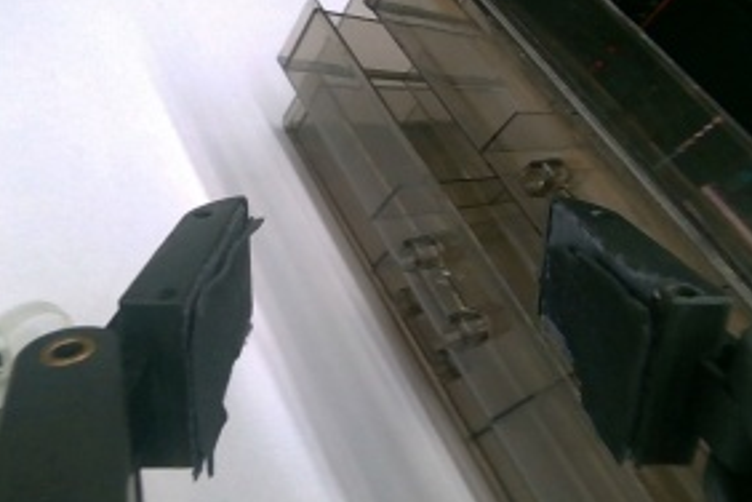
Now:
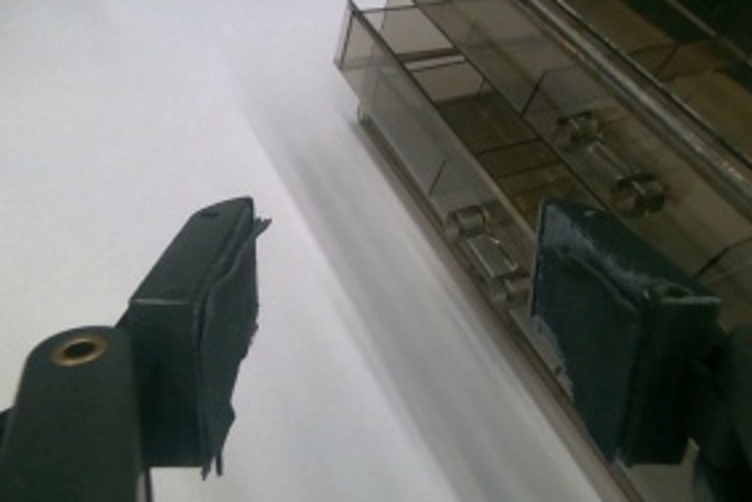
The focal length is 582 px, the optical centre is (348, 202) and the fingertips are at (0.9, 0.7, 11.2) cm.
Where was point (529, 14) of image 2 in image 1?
[508, 54]
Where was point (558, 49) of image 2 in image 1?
[535, 92]
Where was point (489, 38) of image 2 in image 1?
[444, 72]
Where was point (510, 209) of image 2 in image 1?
[474, 240]
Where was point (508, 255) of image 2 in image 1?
[460, 292]
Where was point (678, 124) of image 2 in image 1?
[649, 186]
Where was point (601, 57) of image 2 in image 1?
[581, 108]
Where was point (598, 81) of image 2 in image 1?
[572, 131]
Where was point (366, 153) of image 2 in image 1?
[289, 162]
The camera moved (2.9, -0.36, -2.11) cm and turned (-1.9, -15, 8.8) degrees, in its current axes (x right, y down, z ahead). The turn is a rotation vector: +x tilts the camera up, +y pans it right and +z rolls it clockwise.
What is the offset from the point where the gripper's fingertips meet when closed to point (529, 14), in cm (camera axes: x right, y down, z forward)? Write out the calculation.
In image 1: (508, 54)
Lens distortion: small
Without the rotation = (508, 54) rotated by (1.9, 15, -8.8) degrees = (660, -23)
Disparity in x = 660 − 529 = 131 px
Pixels from centre = 660 − 348 = 312 px
Depth = (focal length × move right − pixels from centre × move ahead) / disparity = (582 × 2.9 − 312 × (-2.11)) / 131 = (1687.8 − (-658.32)) / 131 = 2346.12 / 131 = 17.9 cm
Right of the camera = (x − centre x) × depth / focal length = (529 − 348) × 17.9 / 582 = 5.6 cm
Down from the camera = (y − centre y) × depth / focal length = (14 − 202) × 17.9 / 582 = -5.8 cm
From the fingertips = (right, down, depth) − fingertips = (5.6, -5.8, 17.9) − (0.9, 0.7, 11.2) = (4.7, -6.5, 6.7) cm
Between the fingers? no
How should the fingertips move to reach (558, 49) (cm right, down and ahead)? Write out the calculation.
In image 1: (535, 92)
Lens distortion: small
Without the rotation = (535, 92) rotated by (1.9, 15, -8.8) degrees = (700, 12)
Disparity in x = 700 − 558 = 142 px
Pixels from centre = 700 − 348 = 352 px
Depth = (focal length × move right − pixels from centre × move ahead) / disparity = (582 × 2.9 − 352 × (-2.11)) / 142 = (1687.8 − (-742.72)) / 142 = 2430.52 / 142 = 17.1 cm
Right of the camera = (x − centre x) × depth / focal length = (558 − 348) × 17.1 / 582 = 6.2 cm
Down from the camera = (y − centre y) × depth / focal length = (49 − 202) × 17.1 / 582 = -4.5 cm
From the fingertips = (right, down, depth) − fingertips = (6.2, -4.5, 17.1) − (0.9, 0.7, 11.2) = (5.3, -5.2, 5.9) cm
Between the fingers? no
